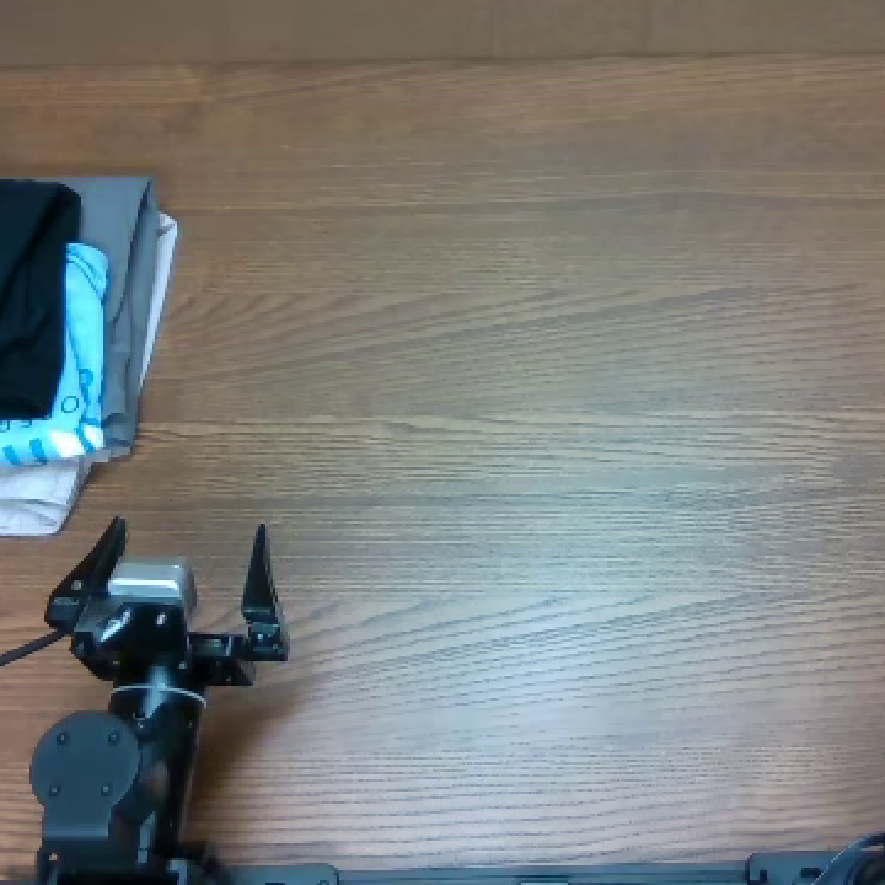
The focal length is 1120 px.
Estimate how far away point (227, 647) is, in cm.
68.2
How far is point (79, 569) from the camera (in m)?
0.714
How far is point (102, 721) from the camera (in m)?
0.592
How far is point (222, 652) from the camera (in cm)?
68.0
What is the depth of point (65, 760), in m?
0.582
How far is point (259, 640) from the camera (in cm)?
71.7
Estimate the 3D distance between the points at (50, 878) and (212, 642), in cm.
15.6
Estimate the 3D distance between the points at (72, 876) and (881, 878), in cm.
50.3
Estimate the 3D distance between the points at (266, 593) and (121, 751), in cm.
14.4
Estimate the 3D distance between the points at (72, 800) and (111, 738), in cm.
3.5
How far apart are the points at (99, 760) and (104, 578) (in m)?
0.191
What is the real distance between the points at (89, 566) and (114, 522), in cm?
4.2
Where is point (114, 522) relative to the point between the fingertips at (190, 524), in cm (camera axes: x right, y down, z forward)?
-4.8, -0.2, -0.9
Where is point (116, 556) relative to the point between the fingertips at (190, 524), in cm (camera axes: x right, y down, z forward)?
-4.9, 2.1, -0.1
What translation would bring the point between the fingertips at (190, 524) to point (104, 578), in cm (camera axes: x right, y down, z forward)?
-5.6, 3.6, -0.7
